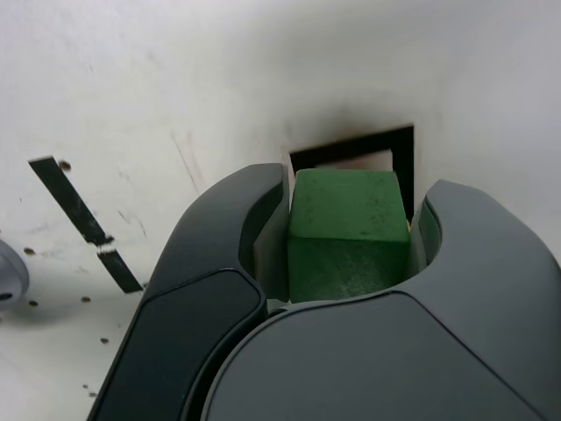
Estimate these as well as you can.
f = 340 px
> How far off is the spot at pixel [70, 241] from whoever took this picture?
Approx. 29.5 cm
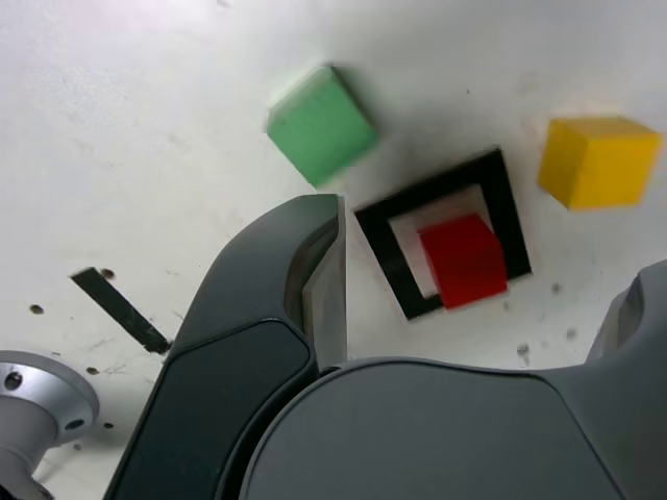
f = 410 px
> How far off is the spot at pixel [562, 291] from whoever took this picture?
Approx. 29.9 cm
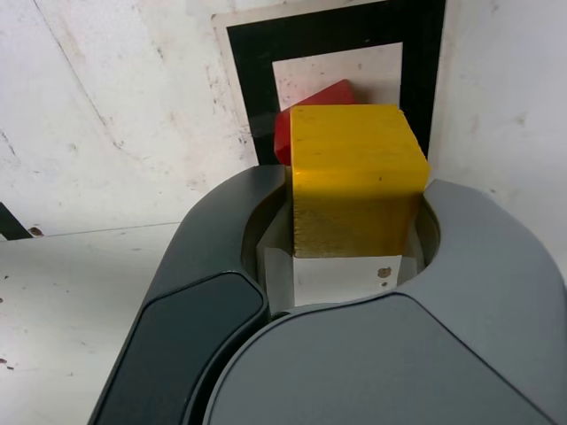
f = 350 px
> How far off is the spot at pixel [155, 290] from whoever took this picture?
Approx. 7.3 cm
